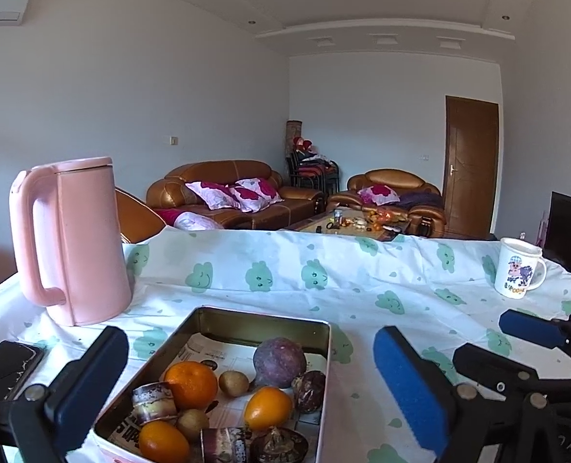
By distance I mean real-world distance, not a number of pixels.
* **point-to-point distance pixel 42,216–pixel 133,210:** 3.4 ft
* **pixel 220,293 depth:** 1.4 ft
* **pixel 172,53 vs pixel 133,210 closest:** Pixel 133,210
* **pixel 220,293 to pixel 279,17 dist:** 13.3 ft
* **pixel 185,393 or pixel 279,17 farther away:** Pixel 279,17
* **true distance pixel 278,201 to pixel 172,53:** 6.7 ft
